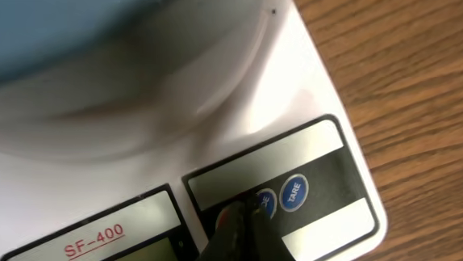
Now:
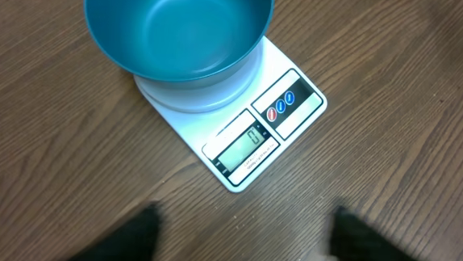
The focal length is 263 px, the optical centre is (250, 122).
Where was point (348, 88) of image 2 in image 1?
[444, 200]
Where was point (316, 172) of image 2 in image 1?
out of view
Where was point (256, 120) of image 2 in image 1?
[181, 226]
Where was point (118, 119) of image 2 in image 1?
out of view
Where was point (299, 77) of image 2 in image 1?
[342, 145]
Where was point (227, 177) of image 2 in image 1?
out of view
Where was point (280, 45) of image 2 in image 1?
[322, 40]
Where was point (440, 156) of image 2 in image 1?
out of view
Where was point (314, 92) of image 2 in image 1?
[363, 198]
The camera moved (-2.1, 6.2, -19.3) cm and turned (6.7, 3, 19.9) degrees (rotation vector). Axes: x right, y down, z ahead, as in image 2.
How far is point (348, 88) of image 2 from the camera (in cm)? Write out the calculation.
Match in image 1: (444, 200)
Lens distortion: small
Corrected for the turn = (444, 200) rotated by (-6.7, -3, -19.9) degrees = (448, 161)
Disparity in x = 448 − 348 = 100 px
Pixels from centre = 448 − 250 = 198 px
Depth = (focal length × move right − pixels from centre × move ahead) / disparity = (263 × (-2.1) − 198 × (-19.3)) / 100 = (-552.3 − (-3821.4)) / 100 = 3269.1 / 100 = 32.7 cm
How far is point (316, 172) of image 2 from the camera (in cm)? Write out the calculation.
Match in image 1: out of view, so can't triangulate
Depth ≈ 29.6 cm
